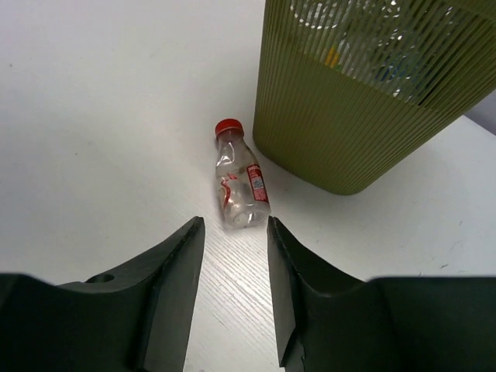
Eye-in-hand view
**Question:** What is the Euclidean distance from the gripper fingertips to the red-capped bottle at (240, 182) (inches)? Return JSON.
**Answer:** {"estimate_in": 9.2}

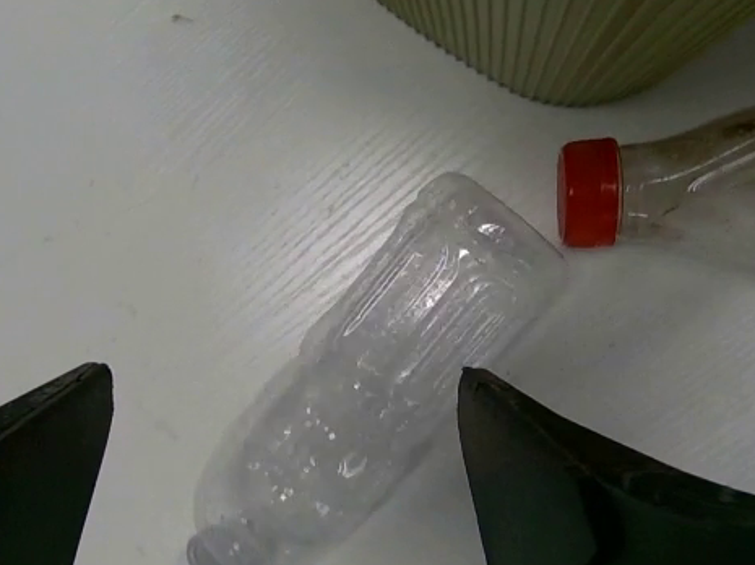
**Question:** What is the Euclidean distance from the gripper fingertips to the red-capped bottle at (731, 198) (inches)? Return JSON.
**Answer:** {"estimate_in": 7.0}

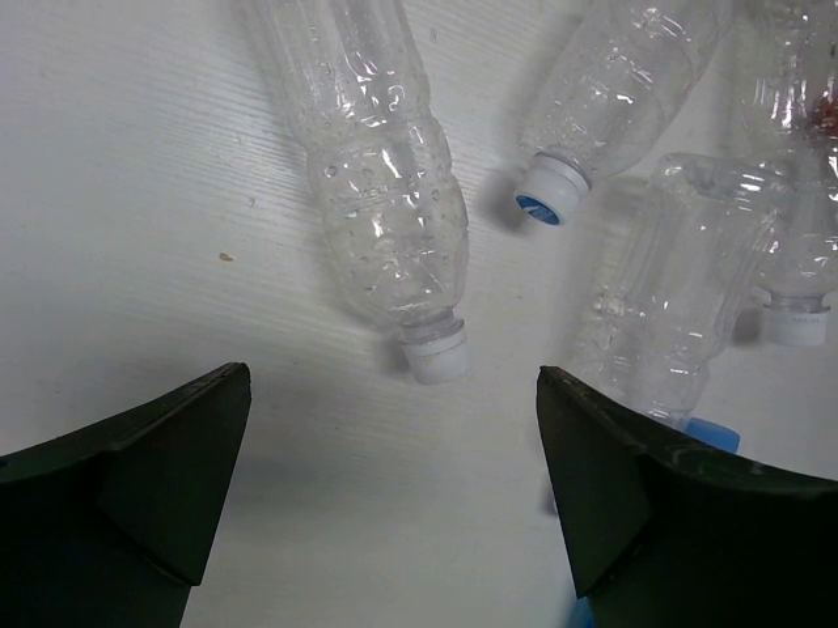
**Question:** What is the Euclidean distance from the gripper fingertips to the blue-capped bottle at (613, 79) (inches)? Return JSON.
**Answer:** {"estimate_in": 7.3}

